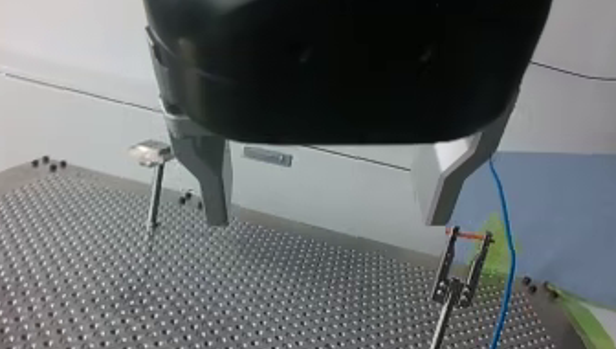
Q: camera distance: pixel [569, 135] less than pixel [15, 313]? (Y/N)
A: N.
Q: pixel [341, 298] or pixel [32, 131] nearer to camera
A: Pixel [341, 298], I think.
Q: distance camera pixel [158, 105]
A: Pixel [158, 105] sits about 1.35 m away.
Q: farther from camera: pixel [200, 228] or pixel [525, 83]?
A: It would be pixel [525, 83].
